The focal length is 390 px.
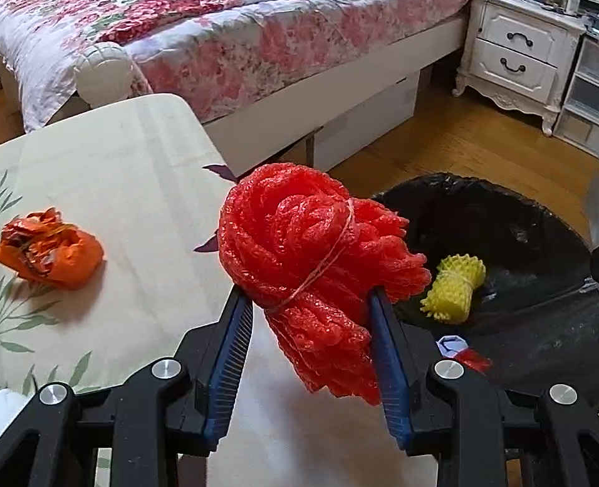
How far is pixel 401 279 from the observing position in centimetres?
11.3

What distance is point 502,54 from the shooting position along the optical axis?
54.88 inches

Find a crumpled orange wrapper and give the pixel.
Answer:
(49, 246)

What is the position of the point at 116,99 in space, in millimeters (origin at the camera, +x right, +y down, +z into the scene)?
(-272, -205, 495)

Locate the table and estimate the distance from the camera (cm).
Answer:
[109,173], 25.8 cm

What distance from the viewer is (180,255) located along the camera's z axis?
0.691 feet

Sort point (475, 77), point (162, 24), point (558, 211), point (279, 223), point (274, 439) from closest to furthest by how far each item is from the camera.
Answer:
point (279, 223), point (274, 439), point (162, 24), point (558, 211), point (475, 77)

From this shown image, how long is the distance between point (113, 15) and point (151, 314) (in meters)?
0.625

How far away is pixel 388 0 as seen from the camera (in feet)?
3.041

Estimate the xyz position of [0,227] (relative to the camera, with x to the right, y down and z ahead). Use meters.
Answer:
(-0.214, -0.004, 0.217)

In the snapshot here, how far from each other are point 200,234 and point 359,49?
0.924 m

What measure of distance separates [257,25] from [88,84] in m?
0.357

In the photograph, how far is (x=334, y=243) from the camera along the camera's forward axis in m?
0.101

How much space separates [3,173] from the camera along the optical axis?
0.853 ft

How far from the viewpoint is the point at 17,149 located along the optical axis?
0.933 feet

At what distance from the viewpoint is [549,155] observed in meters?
1.383

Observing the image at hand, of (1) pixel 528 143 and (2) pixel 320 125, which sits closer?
(2) pixel 320 125

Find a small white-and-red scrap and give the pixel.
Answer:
(460, 352)

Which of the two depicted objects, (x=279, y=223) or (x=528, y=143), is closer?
(x=279, y=223)

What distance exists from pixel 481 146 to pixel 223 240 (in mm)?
1540
